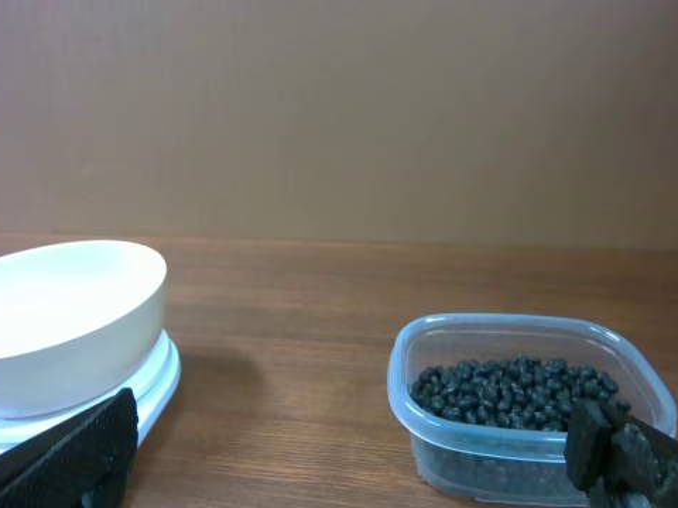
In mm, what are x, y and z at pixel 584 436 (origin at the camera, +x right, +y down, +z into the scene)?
(49, 37, 90)

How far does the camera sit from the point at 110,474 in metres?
0.087

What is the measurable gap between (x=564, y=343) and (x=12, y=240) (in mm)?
740

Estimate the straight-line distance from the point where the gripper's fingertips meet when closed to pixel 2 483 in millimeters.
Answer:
59

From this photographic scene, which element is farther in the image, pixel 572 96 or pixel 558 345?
pixel 572 96

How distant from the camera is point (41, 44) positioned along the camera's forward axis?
59.0 centimetres

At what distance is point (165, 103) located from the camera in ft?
1.969

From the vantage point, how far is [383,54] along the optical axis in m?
0.537

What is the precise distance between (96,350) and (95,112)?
0.448 meters

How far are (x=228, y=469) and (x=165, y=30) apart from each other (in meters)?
0.504

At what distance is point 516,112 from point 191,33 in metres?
0.404

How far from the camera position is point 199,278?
55.7 centimetres

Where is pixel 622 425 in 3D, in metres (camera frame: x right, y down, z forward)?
(0.050, 0.030, 0.078)

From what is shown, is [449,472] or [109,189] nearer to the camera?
[449,472]

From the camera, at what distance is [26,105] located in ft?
2.061

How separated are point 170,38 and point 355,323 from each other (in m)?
0.414

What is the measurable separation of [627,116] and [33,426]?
645mm

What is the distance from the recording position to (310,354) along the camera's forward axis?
0.416 metres

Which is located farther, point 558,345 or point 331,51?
point 331,51

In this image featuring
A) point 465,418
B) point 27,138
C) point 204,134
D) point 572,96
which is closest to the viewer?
point 465,418

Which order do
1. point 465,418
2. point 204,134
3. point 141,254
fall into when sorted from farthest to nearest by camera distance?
point 204,134 > point 141,254 > point 465,418

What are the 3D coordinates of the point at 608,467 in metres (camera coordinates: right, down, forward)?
(0.050, 0.039, 0.081)

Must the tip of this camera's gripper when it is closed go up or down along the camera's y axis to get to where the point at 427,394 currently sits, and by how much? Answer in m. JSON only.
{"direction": "down", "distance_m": 0.059}

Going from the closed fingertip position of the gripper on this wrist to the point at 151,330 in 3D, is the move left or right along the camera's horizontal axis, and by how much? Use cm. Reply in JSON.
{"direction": "left", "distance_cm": 13.7}

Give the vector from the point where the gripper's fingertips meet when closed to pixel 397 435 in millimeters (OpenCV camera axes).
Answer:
(39, 97, 234)

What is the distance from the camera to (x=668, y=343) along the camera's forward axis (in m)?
0.410

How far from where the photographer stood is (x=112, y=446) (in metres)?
0.087
